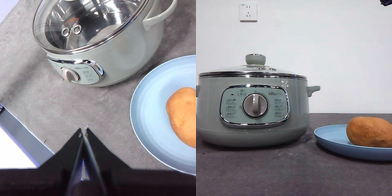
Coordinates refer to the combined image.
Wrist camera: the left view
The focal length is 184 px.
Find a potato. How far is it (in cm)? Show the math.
Pixel: (190, 116)
Edges: (188, 87), (188, 145)
Span in pixels = 145 − 87 = 58 px
Actual span ≈ 8.5 cm
Distance from the camera = focal length × actual span ÷ span in pixels = 184 × 8.5 ÷ 58 = 27.0 cm
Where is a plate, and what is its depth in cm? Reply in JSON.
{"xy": [150, 118], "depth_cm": 33.0}
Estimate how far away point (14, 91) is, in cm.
53.6
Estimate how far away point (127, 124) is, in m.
0.349
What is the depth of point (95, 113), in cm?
39.0
